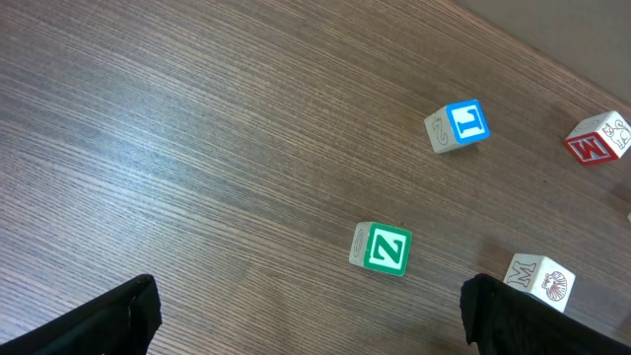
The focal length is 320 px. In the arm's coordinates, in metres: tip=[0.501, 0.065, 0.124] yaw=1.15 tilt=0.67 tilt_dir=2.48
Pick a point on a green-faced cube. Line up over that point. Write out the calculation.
Green-faced cube: pixel (380, 248)
Going straight down, the gripper lands at: (280, 262)
Error right in the picture ≈ 0.062 m
Error up in the picture ≈ 0.011 m
Picture right, in the arm's axes = (cos(yaw), sin(yaw)) = (cos(1.15), sin(1.15)) = (0.408, 0.913)
Picture up, in the arm's axes = (-sin(yaw), cos(yaw)) = (-0.913, 0.408)
Move = error right × picture right + error up × picture up = 0.062 × (0.408, 0.913) + 0.011 × (-0.913, 0.408) = (0.015, 0.061) m
Target = tip + move = (0.501, 0.065) + (0.015, 0.061) = (0.516, 0.126) m
Length of the move = √(0.015² + 0.061²) = 0.063 m
Lined up before the move (within 0.02 m)? 0.063 ≥ 0.02, so no
